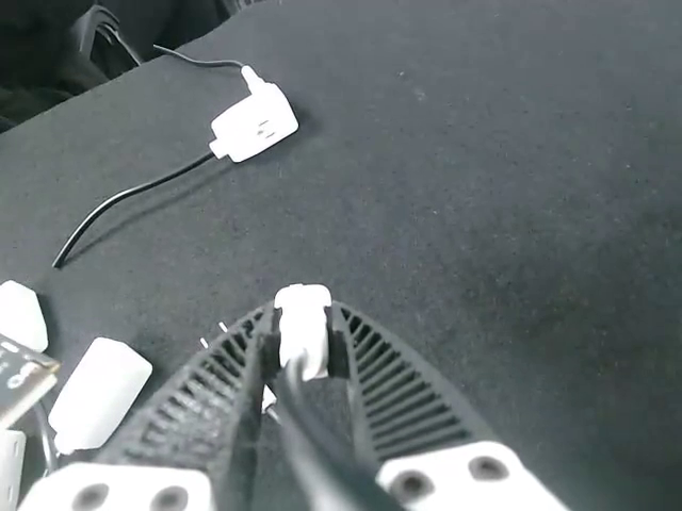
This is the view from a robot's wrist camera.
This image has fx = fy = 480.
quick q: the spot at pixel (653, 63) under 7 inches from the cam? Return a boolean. False
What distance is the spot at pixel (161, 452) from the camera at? 81 millimetres.
